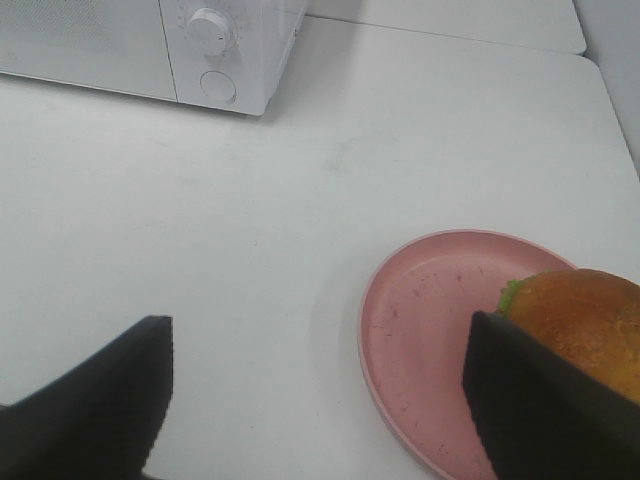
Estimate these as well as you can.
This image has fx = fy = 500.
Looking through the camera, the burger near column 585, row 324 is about 11.1 inches away.
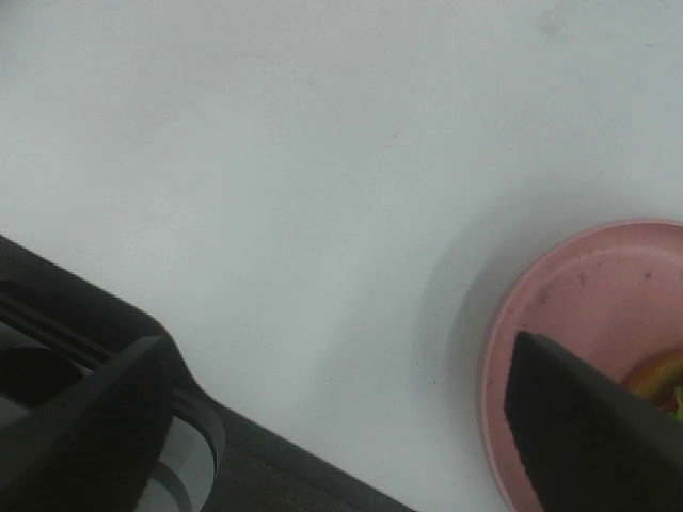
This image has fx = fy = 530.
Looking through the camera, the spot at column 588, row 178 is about 12.7 inches away.
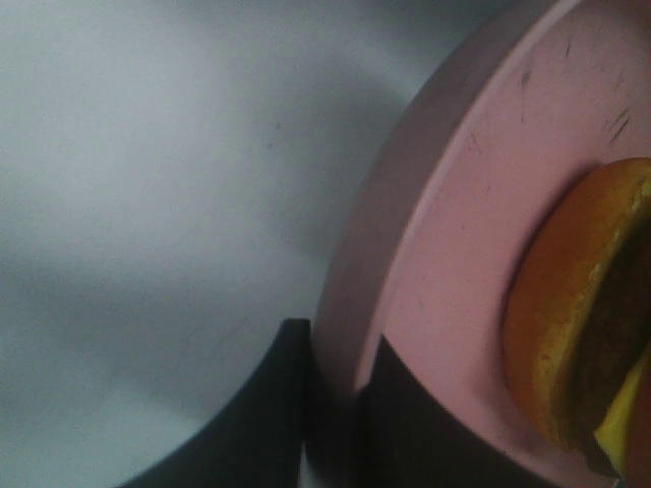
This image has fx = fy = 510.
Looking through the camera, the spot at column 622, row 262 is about 5.9 inches away.
